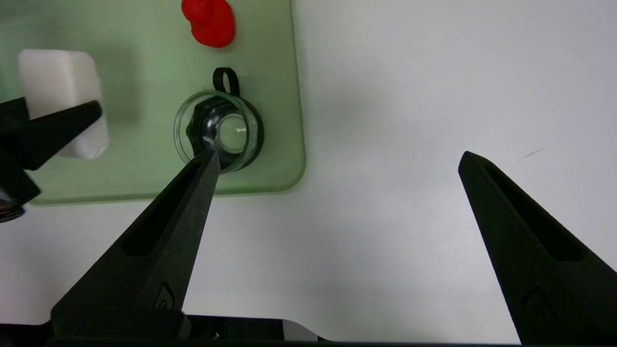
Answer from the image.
The camera's distance to the spot at column 45, row 257 comes out to 40.5 centimetres.
The camera's distance to the spot at column 72, row 204 comes out to 38.2 centimetres.
The camera's distance to the spot at column 200, row 75 comes out to 33.0 centimetres.
The camera's distance to the spot at column 368, row 96 comes out to 29.7 centimetres.
The camera's distance to the spot at column 387, row 110 comes out to 29.5 centimetres.
The camera's distance to the spot at column 98, row 286 comes out to 6.3 centimetres.
From the lens, the spot at column 545, row 160 is about 27.1 centimetres away.
From the spot at column 387, row 110 to the spot at column 545, row 160 it is 14.3 centimetres.
